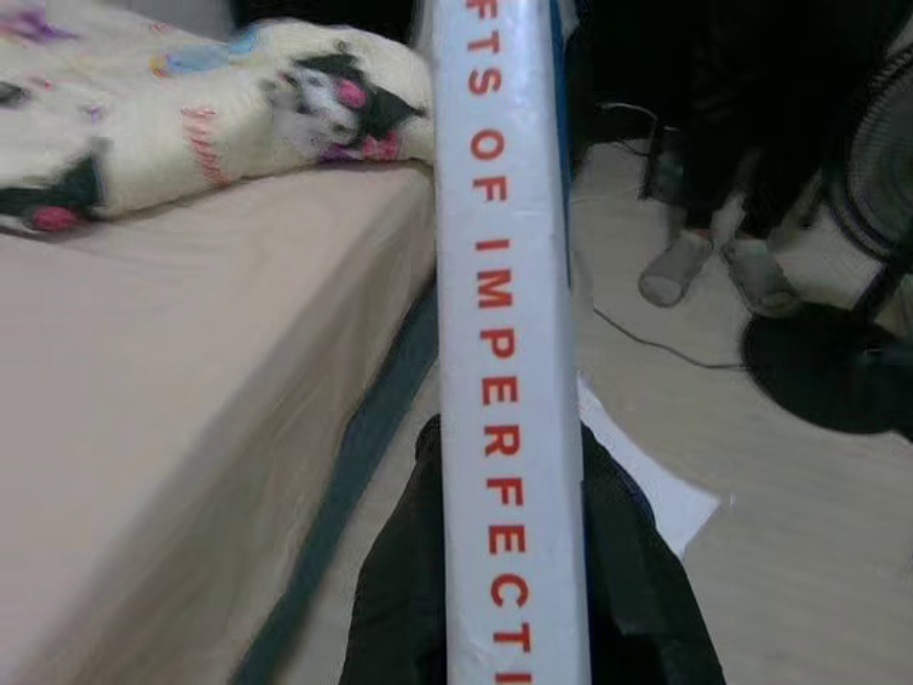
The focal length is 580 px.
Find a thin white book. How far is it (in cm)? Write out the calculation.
Position in the image: (508, 371)
Endpoints: (441, 344), (572, 341)
Apparent size = sqrt((572 - 441)^2 + (344 - 341)^2) = 131 px
True size: about 1.5 cm
Depth = focal length * true size / apparent size = 580 * 1.5 / 131 = 6.6 cm
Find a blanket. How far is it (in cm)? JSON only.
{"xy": [121, 141], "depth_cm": 71.4}
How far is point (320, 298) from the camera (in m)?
0.69
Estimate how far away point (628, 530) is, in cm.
7.0
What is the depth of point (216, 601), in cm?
61.5
